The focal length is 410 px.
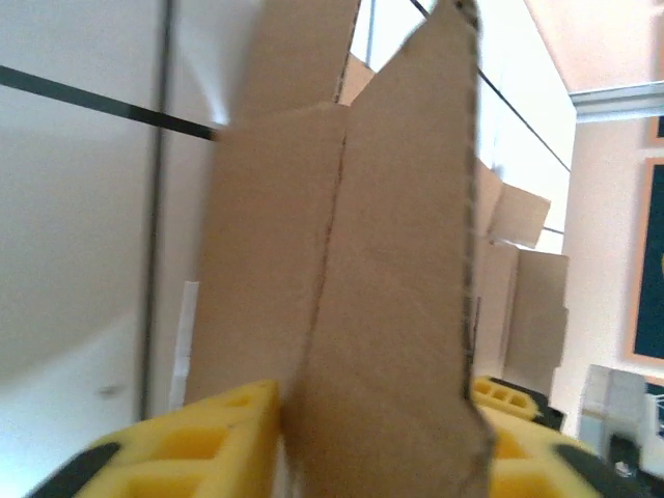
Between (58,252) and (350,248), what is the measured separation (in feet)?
0.24

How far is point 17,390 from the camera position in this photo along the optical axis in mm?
95

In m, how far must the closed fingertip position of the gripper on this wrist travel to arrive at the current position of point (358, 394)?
0.03

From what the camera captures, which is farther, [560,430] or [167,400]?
[560,430]

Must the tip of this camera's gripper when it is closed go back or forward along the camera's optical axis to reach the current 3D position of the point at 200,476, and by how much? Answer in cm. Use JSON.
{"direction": "back", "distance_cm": 3.6}

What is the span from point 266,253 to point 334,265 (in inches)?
1.69

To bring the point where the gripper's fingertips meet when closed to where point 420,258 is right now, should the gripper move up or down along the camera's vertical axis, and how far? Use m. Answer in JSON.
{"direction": "up", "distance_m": 0.033}

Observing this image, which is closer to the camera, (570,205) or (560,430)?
(560,430)

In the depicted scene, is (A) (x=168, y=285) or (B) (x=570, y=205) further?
(B) (x=570, y=205)

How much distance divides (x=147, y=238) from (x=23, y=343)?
0.04m

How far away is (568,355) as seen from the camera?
714 millimetres

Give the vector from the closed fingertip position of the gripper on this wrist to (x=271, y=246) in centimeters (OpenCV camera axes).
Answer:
(-1.8, -3.6, 2.3)

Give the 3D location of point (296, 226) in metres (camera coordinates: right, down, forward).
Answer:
(-0.009, -0.007, 0.112)

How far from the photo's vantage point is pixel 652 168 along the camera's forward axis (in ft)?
2.14

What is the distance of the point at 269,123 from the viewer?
12.6 cm

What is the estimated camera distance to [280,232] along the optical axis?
0.377ft

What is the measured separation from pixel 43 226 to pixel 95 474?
0.06m

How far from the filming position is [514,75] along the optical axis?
37.4 cm

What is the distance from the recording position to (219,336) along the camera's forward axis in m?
0.12

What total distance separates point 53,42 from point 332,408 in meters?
0.10

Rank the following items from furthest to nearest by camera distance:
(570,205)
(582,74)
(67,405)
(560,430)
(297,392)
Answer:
(570,205)
(582,74)
(560,430)
(67,405)
(297,392)

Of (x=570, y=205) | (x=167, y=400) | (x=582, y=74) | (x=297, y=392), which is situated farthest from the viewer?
(x=570, y=205)

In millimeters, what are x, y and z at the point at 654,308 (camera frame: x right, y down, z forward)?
(518, 91, 649)

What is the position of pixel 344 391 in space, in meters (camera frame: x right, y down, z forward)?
(0.003, 0.024, 0.069)

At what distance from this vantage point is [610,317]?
681 mm

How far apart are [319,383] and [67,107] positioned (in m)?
0.09

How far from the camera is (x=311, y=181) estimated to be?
0.11 m
